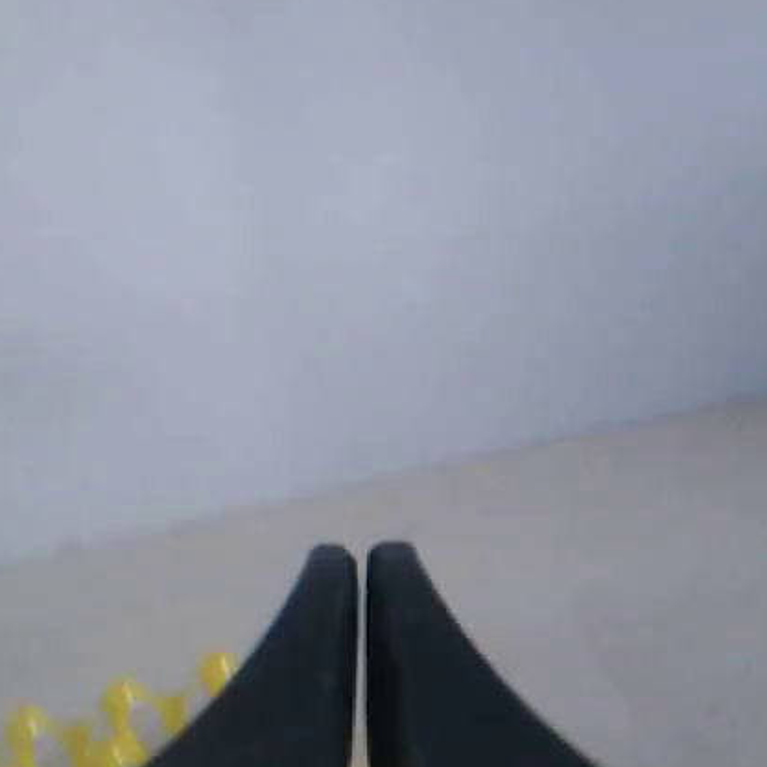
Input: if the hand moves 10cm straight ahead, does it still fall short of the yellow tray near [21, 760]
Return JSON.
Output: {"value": true}
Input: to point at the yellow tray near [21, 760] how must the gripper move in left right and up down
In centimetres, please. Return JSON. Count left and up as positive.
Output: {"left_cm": 16.7, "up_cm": -26.7}
